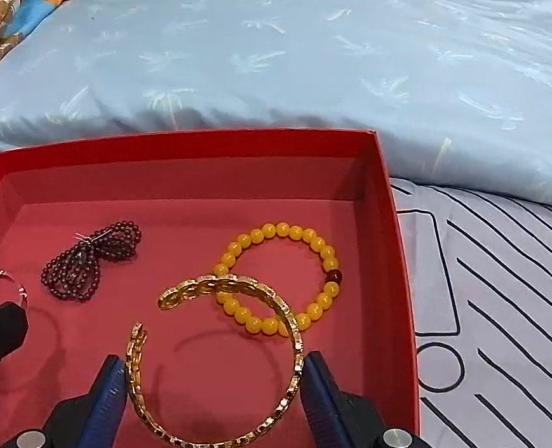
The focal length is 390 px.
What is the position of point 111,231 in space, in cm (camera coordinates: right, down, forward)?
(-9.0, 0.3, 20.4)

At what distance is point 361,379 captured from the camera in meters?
0.15

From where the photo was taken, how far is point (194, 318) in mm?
176

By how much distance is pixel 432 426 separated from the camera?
0.448 feet

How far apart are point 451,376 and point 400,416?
2.25 inches

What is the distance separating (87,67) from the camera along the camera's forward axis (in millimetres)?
304

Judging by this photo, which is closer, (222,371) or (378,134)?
(222,371)

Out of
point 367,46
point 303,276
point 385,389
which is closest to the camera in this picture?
point 385,389

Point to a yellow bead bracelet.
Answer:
[279,229]

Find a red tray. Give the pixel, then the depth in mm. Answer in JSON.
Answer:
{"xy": [186, 138], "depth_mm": 201}

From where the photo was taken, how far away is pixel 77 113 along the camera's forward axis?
25.9 cm

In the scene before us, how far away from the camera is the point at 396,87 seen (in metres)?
0.26

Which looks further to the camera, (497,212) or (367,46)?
(367,46)

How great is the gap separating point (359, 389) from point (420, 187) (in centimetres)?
13.2

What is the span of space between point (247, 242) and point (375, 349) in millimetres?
85

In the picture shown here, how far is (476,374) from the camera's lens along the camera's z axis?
0.15m

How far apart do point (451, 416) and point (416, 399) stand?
0.197ft

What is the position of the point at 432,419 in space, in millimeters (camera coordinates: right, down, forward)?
(68, 77, 139)

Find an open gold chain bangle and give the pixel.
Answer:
(212,442)

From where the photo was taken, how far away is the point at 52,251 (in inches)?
8.20

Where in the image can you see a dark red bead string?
(91, 258)
